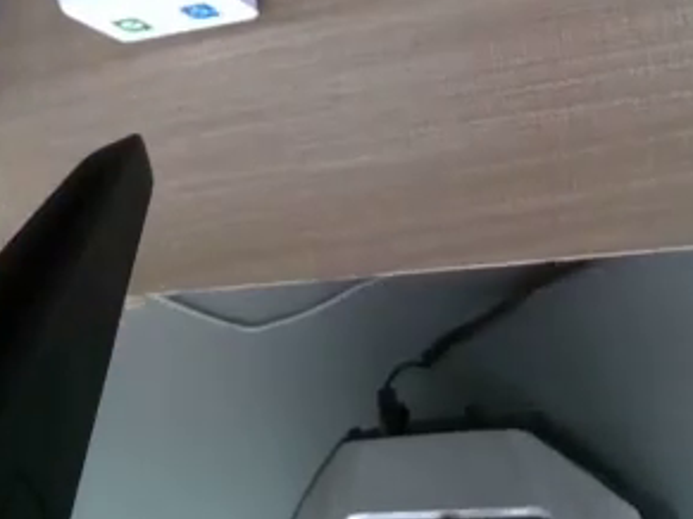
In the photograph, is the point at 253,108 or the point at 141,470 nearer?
the point at 253,108

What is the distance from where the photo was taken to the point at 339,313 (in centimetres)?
114.3

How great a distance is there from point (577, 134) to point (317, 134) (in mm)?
126

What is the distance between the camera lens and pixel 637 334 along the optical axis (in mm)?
992

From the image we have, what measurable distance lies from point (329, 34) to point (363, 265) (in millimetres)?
116

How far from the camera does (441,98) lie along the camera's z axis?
0.354 m

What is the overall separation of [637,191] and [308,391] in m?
0.898

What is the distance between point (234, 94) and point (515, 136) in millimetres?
153

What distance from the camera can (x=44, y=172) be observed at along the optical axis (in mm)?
464

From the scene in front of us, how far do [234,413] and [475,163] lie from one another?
3.130ft

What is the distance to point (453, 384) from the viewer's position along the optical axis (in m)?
1.080

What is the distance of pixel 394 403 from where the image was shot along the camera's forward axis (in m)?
1.097

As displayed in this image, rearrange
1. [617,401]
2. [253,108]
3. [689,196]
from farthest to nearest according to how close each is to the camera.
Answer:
[617,401], [253,108], [689,196]

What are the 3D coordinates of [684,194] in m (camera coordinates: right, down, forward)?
(0.137, -0.027, 0.306)

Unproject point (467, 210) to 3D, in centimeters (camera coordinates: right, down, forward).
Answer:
(5.5, -2.2, 34.7)

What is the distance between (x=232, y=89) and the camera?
0.406 m

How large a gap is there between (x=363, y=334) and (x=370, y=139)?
77.4cm

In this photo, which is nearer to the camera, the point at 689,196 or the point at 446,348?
the point at 689,196

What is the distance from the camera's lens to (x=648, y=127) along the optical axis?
0.313 meters

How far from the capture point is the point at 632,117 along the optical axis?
12.44 inches

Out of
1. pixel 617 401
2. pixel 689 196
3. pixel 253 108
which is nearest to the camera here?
pixel 689 196

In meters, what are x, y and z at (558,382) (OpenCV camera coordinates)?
(0.281, 0.160, 1.031)

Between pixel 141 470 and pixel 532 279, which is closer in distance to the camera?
pixel 532 279
